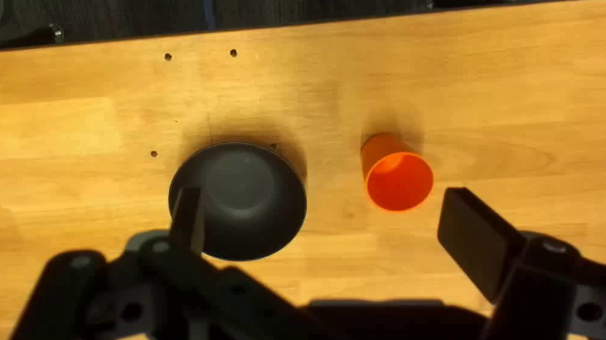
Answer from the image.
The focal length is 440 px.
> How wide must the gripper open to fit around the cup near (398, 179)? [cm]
8.0 centimetres
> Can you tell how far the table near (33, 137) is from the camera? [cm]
60.7 centimetres
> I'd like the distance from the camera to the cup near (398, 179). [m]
0.569 metres
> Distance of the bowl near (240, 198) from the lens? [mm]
619 millimetres
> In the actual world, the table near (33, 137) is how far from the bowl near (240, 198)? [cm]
29.5 centimetres
